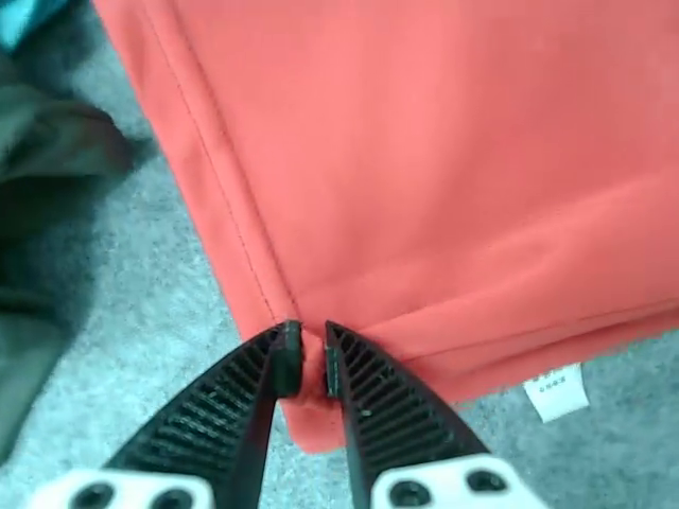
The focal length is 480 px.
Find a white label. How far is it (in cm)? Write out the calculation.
Position in the image: (557, 387)
Opposite edges: (531, 403), (583, 383)
Span in pixels = √((583 - 531)² + (403 - 383)²) = 56 px
Physical span ≈ 1.6 cm
Distance from the camera = focal length × physical span / span in pixels = 480 × 1.6 / 56 = 13.7 cm
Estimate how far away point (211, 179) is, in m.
0.13
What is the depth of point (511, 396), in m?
0.14
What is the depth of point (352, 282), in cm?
12.6
